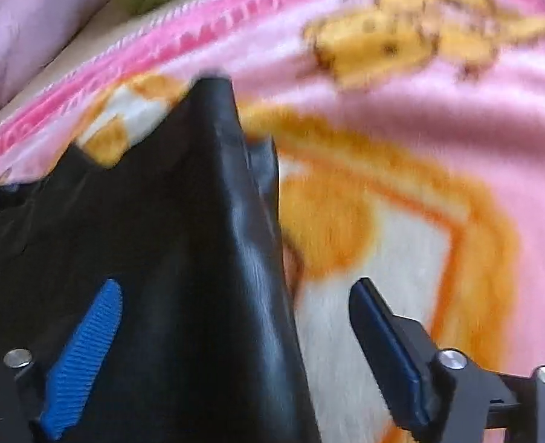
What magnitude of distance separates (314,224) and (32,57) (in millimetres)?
878

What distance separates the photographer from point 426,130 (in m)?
0.199

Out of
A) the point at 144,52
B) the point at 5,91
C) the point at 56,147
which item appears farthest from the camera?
the point at 5,91

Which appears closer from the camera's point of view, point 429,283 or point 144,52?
point 429,283

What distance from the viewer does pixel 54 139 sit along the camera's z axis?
1.261 feet

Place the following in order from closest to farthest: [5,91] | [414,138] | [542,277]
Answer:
[542,277]
[414,138]
[5,91]

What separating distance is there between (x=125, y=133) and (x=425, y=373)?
324mm

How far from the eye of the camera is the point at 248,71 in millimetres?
304

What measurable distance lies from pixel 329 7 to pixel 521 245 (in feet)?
1.006

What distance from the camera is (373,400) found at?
0.138 metres

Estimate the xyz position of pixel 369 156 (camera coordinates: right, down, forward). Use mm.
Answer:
(57, -37, 209)

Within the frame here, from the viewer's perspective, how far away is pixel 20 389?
0.197ft

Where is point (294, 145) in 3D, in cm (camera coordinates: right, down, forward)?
(1.5, -4.9, 23.5)

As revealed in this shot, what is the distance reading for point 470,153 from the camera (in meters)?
0.181

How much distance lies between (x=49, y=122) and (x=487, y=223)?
509mm

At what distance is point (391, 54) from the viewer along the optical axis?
25.0 cm

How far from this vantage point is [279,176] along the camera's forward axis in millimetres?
227

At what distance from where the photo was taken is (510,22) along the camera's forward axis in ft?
0.755

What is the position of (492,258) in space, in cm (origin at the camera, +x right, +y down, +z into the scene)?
(10.1, 1.9, 14.8)

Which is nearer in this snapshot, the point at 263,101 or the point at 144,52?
the point at 263,101

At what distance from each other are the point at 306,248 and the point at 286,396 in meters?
0.091

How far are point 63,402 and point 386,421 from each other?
0.120 metres
